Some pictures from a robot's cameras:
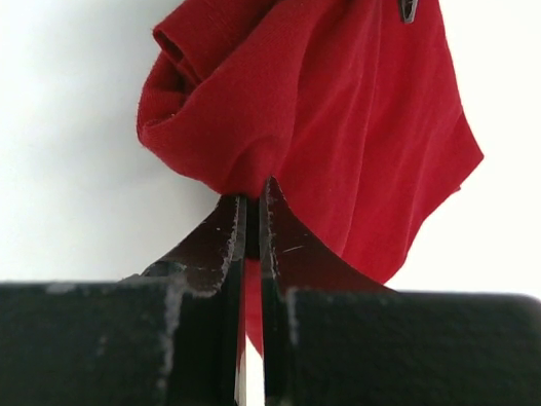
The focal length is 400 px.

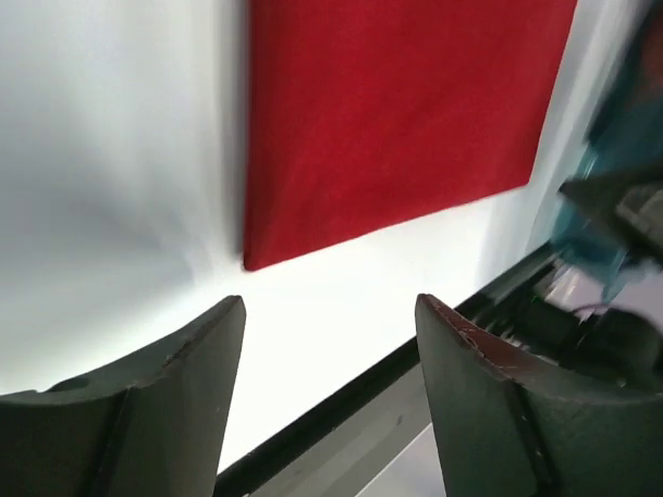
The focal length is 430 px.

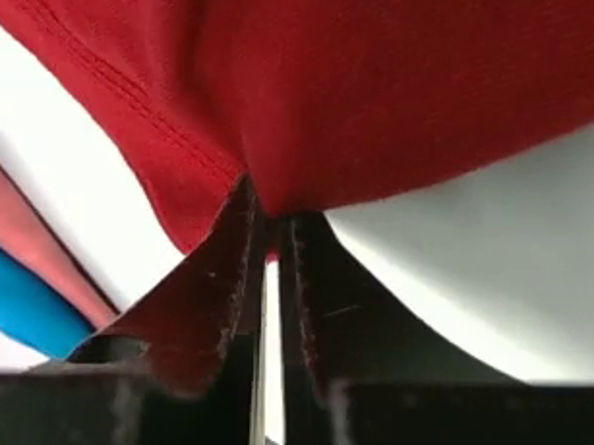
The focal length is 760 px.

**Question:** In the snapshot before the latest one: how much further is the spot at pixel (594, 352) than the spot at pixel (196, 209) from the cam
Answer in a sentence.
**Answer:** With the spot at pixel (196, 209) set to zero depth, the spot at pixel (594, 352) sits at 0.276 m.

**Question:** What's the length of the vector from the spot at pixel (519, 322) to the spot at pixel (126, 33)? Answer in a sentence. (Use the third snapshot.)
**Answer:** Going straight from the spot at pixel (519, 322) to the spot at pixel (126, 33) covers 0.095 m.

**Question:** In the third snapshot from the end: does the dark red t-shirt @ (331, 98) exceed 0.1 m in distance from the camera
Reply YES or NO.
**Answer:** YES

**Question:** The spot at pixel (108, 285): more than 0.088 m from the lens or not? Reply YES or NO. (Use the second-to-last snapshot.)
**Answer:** YES

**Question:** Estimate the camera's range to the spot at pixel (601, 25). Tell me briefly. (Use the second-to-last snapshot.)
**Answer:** The spot at pixel (601, 25) sits 0.334 m from the camera.

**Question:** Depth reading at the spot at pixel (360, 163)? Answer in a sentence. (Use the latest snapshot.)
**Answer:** The estimated depth of the spot at pixel (360, 163) from the camera is 0.126 m.

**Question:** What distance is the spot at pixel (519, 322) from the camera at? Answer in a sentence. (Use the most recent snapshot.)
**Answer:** The spot at pixel (519, 322) appears at a camera distance of 0.139 m.

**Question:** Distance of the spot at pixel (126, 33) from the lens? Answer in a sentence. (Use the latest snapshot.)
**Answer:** In camera coordinates, the spot at pixel (126, 33) has a depth of 0.152 m.

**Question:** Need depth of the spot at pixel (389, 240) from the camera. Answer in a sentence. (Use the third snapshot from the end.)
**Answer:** The camera sees the spot at pixel (389, 240) at a depth of 0.293 m.

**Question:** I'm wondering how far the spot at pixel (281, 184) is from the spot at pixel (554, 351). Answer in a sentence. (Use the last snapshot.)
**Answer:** Measured point to point, the spot at pixel (554, 351) and the spot at pixel (281, 184) are 0.057 m apart.

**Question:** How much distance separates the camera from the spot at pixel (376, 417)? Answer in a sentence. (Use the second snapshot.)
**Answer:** The image puts the spot at pixel (376, 417) at a depth of 0.328 m.

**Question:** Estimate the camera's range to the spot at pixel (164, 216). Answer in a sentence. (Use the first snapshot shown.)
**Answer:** In camera coordinates, the spot at pixel (164, 216) has a depth of 0.236 m.

